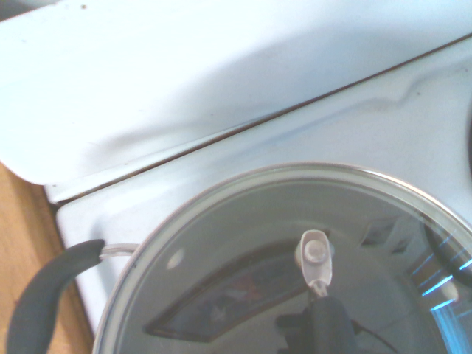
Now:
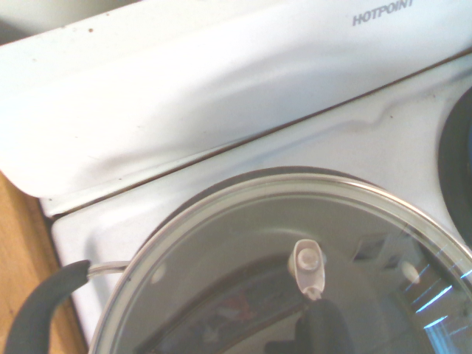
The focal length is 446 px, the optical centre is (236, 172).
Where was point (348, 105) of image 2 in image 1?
[370, 82]
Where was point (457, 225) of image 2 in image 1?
out of view
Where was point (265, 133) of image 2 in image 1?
[279, 114]
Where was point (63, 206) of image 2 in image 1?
[68, 191]
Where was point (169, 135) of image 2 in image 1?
[174, 118]
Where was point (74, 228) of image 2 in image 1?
[79, 216]
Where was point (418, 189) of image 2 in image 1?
[446, 173]
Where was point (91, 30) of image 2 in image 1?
[85, 7]
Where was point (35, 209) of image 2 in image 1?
[39, 194]
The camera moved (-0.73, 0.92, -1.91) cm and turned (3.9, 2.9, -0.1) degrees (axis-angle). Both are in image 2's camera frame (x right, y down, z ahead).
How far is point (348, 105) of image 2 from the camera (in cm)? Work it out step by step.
Same point in image 1: (370, 82)
Lens distortion: small
With the camera's turn undone = (370, 82) rotated by (-3.9, -2.9, 0.1) degrees = (345, 114)
Parallax in y = 114 - 105 = 9 px, too small to triangulate
Depth by eye ≈ 33.8 cm
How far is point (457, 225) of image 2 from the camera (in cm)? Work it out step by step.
Same point in image 1: out of view, so can't triangulate
Depth by eye ≈ 31.2 cm
